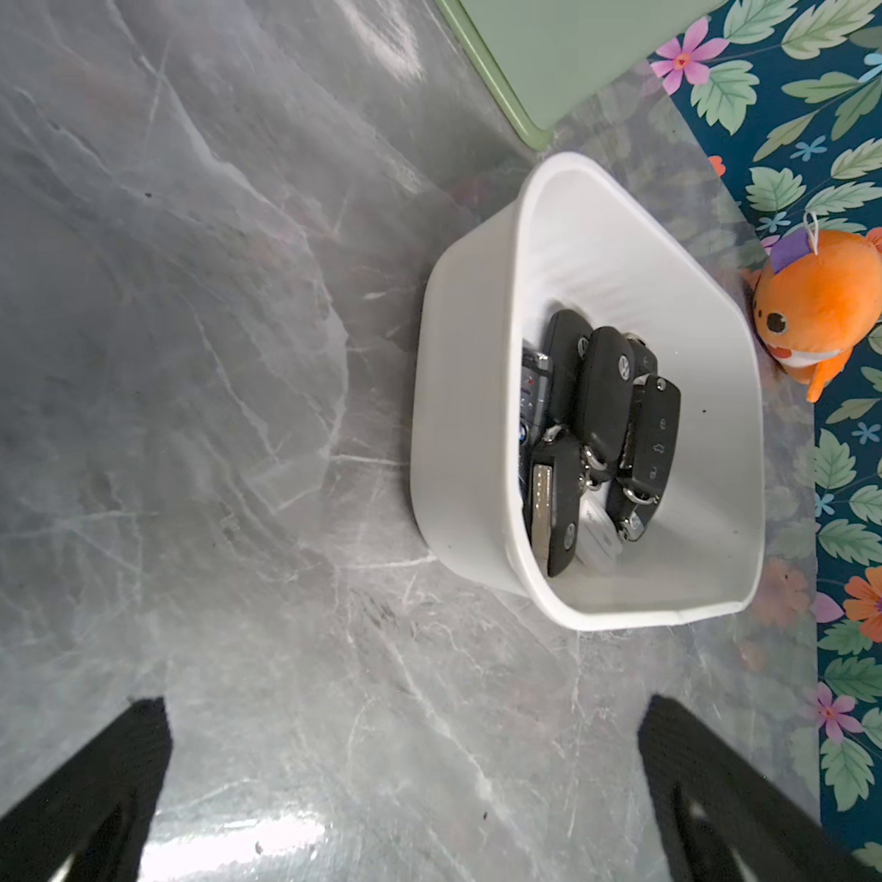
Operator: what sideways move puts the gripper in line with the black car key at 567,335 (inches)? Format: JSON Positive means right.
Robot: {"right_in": 3.2}
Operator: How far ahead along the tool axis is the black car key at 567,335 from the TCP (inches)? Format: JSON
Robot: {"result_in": 7.7}
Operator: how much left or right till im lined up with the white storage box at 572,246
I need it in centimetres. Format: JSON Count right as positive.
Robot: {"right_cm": 7.4}
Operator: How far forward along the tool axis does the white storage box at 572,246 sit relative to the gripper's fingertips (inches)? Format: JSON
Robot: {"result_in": 7.2}
